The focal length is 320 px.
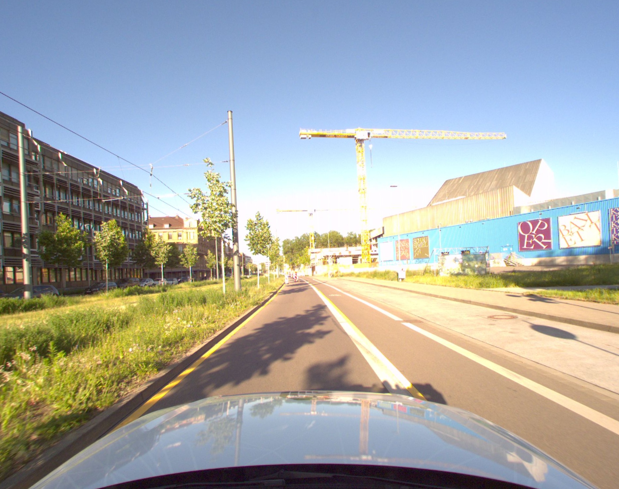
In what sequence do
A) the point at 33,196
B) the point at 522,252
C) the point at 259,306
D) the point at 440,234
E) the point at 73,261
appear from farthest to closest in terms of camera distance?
1. the point at 440,234
2. the point at 522,252
3. the point at 33,196
4. the point at 73,261
5. the point at 259,306

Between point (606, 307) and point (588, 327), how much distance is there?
7.50ft

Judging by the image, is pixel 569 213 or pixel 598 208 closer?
pixel 598 208

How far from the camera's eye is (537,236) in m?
47.2

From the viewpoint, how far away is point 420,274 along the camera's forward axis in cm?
3011

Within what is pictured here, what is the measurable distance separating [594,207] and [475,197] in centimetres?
3702

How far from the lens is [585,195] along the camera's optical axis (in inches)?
1863

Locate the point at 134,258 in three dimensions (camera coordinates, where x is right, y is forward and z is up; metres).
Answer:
(-29.92, 53.52, -2.40)

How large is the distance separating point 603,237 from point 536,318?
43.6 m

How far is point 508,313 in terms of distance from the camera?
32.6 feet

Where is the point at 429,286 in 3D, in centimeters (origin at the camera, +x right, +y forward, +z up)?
(750, 2012, -265)

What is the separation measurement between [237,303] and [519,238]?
50.4 m

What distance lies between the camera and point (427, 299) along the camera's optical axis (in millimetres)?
14937

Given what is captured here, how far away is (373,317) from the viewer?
33.5ft

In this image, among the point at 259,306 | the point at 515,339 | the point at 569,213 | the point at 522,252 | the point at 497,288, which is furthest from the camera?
the point at 522,252

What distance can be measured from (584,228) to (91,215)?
237ft

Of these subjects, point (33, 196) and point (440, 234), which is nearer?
point (33, 196)

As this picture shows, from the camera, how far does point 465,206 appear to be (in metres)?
80.1

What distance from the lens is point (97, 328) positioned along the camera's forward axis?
24.6 feet

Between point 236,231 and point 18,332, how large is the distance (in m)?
12.0

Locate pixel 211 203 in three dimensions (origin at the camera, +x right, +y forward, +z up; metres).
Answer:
(-4.10, 13.32, 1.67)

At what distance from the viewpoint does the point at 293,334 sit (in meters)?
7.58

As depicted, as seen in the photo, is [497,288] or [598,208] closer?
[497,288]
